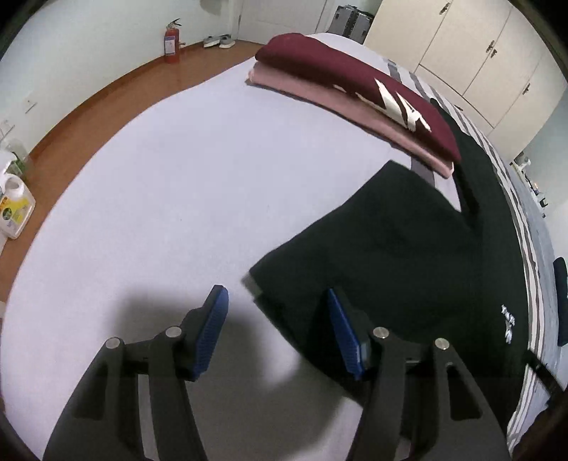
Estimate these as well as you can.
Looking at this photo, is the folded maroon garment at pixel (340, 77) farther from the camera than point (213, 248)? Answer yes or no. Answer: yes
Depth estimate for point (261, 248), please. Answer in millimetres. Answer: Point (261, 248) appears at a camera distance of 149 mm.
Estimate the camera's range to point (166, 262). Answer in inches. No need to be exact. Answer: In camera coordinates, point (166, 262) has a depth of 5 in.
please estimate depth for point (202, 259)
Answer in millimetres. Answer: Looking through the camera, point (202, 259) is about 137 mm away.
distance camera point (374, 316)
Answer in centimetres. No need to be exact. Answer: From where the picture was taken, point (374, 316) is about 13 cm away.
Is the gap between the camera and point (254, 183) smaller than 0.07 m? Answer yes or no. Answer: no
